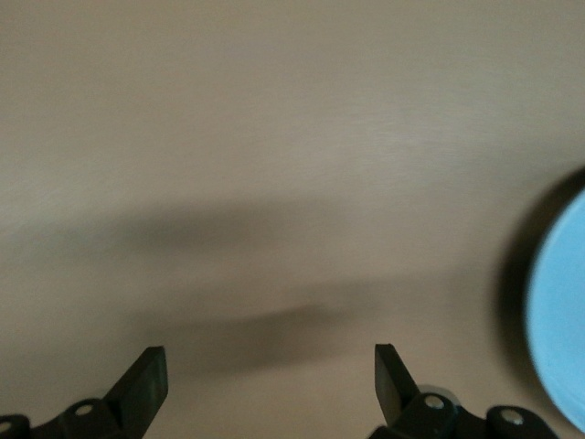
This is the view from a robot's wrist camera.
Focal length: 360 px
**Question:** For this image, determine the depth of pixel (473, 344). [m] Reply in plain English.
**Answer:** Approximately 0.234 meters.

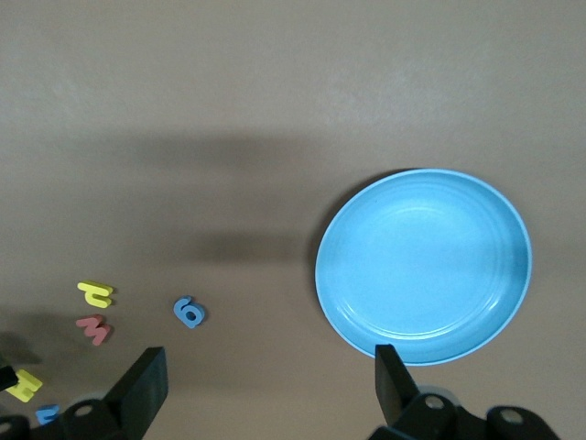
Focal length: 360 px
**Question:** For this image, determine the depth of pixel (341, 198). [m] Reply in plain English.
**Answer:** Approximately 0.339 meters.

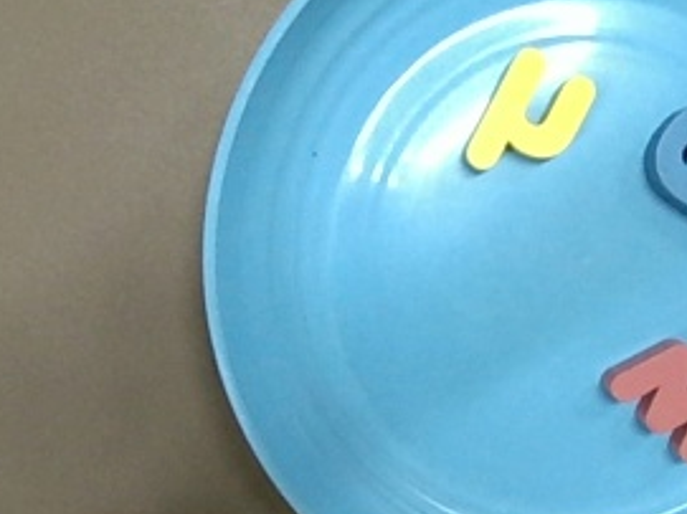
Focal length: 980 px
**Question:** For this image, determine the depth of pixel (330, 482). [m] Reply in plain English.
**Answer:** Approximately 0.247 meters.

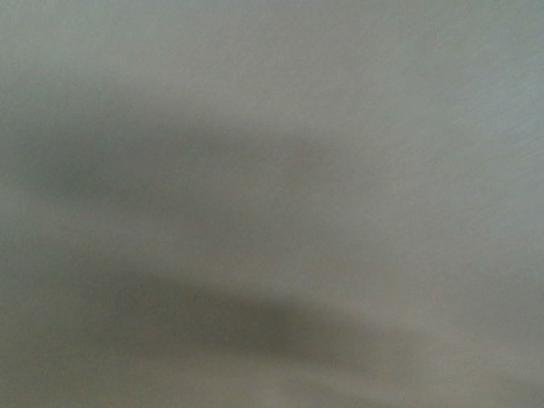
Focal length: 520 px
**Question:** For this image, determine the depth of pixel (539, 129). [m] Reply in plain English.
**Answer:** Approximately 0.198 meters.

